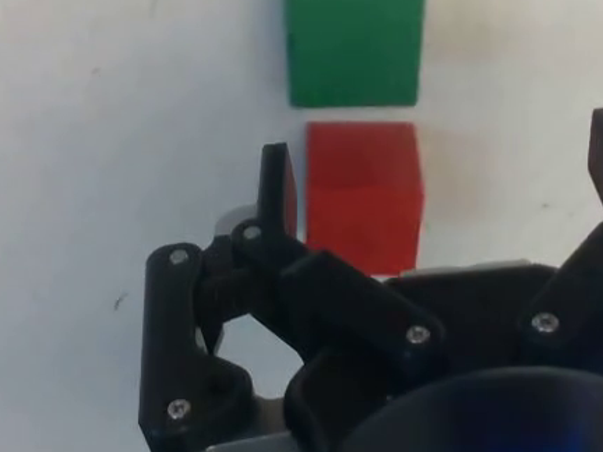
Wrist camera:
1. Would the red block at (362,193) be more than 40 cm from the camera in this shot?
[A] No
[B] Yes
[A]
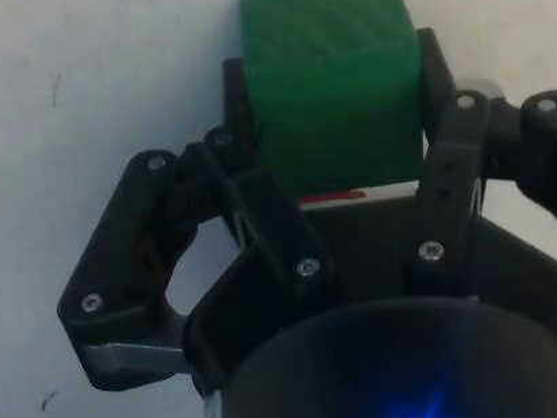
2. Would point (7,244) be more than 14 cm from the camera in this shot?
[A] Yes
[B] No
[A]
